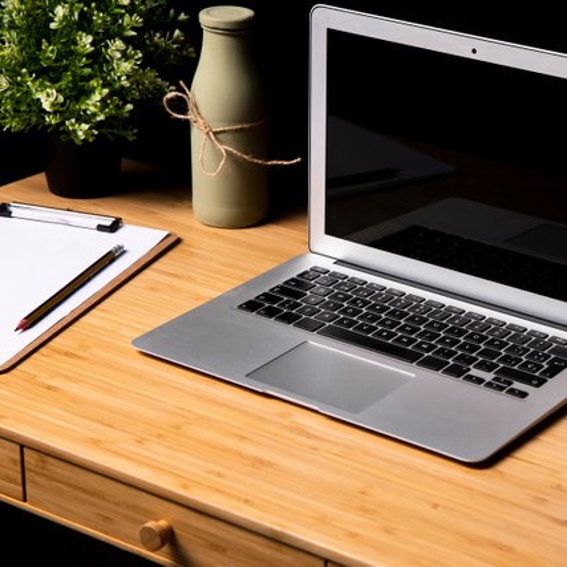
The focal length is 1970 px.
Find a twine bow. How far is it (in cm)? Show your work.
Location: (214, 133)
Edge pixels: (163, 97), (287, 165)
Size in pixels = √((287 − 163)² + (165 − 97)²) = 141 px
Real size ≈ 12.7 cm
Distance = focal length × real size ÷ size in pixels = 1970 × 12.7 ÷ 141 = 177.4 cm
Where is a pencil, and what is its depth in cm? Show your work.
Location: (69, 288)
Edge pixels: (16, 331), (122, 246)
Size in pixels = √((122 − 16)² + (331 − 246)²) = 136 px
Real size ≈ 11.6 cm
Distance = focal length × real size ÷ size in pixels = 1970 × 11.6 ÷ 136 = 168.0 cm
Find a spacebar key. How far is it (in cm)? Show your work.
Location: (369, 343)
Edge pixels: (320, 328), (420, 357)
Size in pixels = √((420 − 320)² + (357 − 328)²) = 104 px
Real size ≈ 8.4 cm
Distance = focal length × real size ÷ size in pixels = 1970 × 8.4 ÷ 104 = 159.1 cm
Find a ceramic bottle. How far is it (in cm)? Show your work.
Location: (229, 122)
Edge pixels: (226, 5), (231, 226)
Size in pixels = √((231 − 226)² + (226 − 5)²) = 221 px
Real size ≈ 19.8 cm
Distance = focal length × real size ÷ size in pixels = 1970 × 19.8 ÷ 221 = 176.5 cm
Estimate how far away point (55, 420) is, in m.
1.509
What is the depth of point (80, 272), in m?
1.704
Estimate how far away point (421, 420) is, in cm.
150.6
